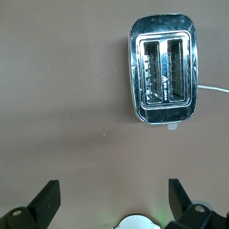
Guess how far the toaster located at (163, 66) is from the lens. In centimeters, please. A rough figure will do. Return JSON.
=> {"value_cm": 41}
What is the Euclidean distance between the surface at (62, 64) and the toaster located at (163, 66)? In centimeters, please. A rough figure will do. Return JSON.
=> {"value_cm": 34}
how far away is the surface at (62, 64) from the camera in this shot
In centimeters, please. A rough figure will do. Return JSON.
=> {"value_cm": 60}
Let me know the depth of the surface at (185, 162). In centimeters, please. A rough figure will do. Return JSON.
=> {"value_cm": 64}
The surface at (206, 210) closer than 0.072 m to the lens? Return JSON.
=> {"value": false}
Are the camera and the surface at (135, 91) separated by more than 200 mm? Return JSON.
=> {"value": true}
